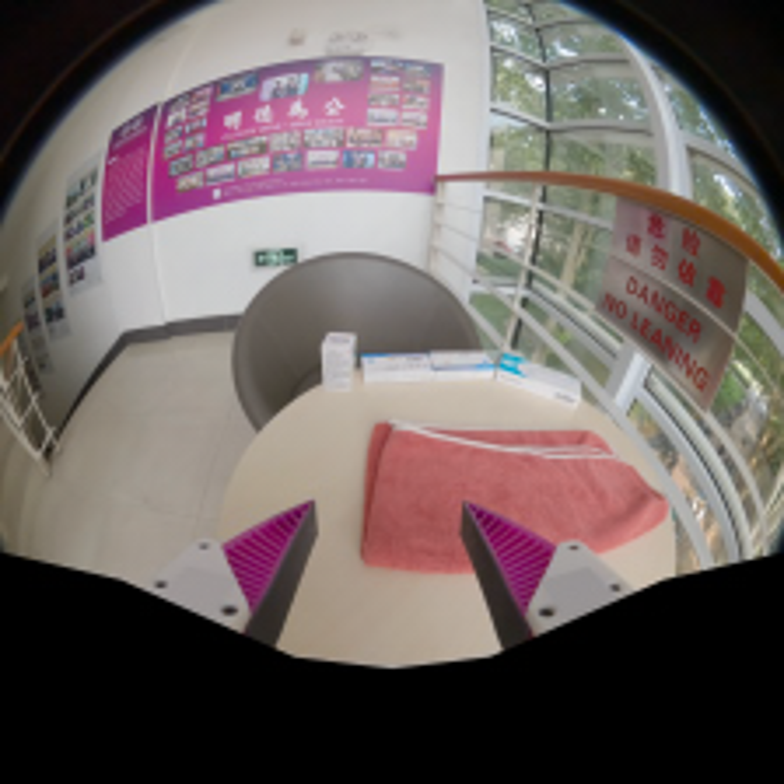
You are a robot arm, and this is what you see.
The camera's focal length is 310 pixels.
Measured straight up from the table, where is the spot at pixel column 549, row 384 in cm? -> 1.9 cm
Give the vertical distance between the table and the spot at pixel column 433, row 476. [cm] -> 1.6 cm
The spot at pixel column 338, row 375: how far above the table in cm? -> 2.6 cm
